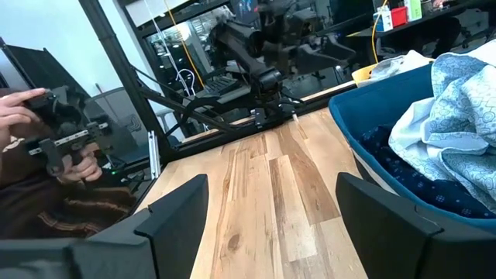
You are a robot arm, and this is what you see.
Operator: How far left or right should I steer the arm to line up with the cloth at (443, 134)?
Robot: Roughly 16.0 centimeters to the right for the cloth at (443, 134).
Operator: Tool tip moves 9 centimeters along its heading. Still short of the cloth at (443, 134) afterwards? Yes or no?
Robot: yes
